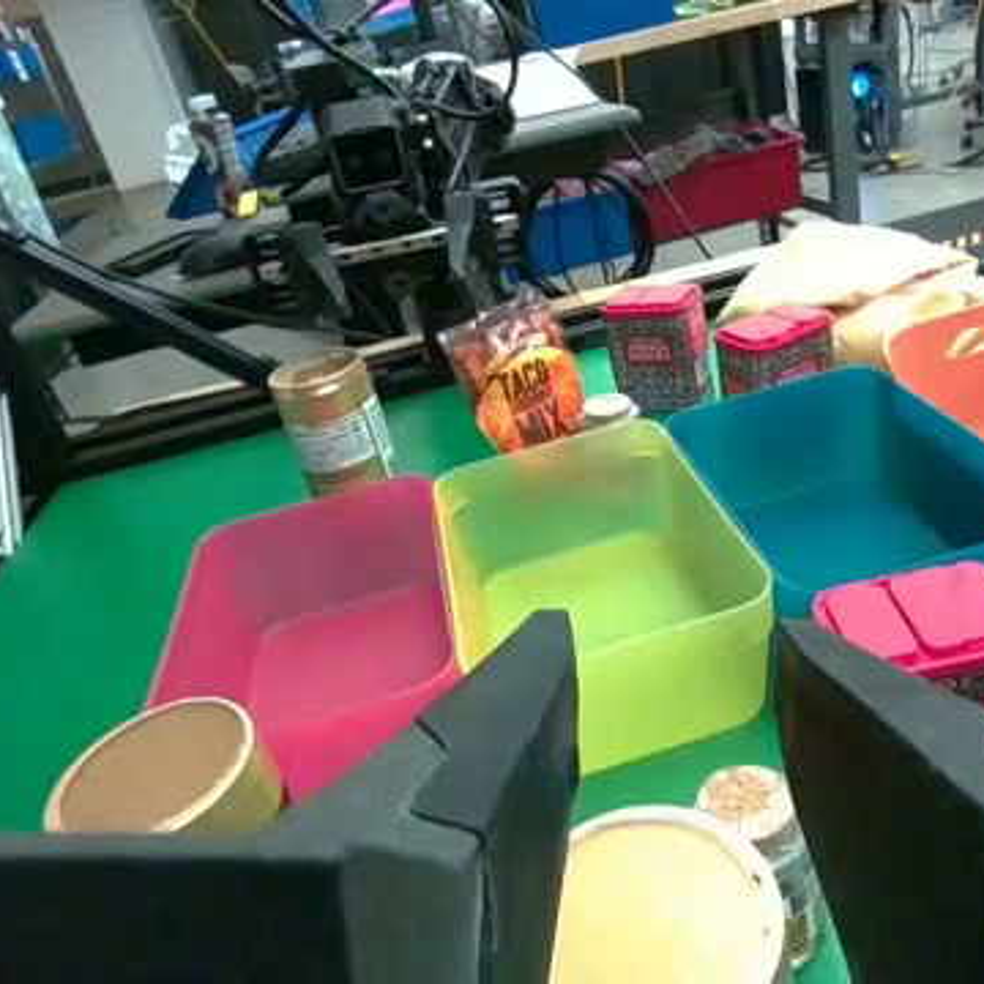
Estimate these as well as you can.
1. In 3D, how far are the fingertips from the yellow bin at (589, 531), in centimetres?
38.0cm
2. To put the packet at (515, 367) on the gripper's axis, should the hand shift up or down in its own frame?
down
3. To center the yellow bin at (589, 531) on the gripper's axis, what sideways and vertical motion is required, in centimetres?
1.6cm left; 13.4cm down
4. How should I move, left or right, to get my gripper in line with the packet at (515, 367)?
left
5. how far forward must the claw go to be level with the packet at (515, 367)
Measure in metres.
0.377m
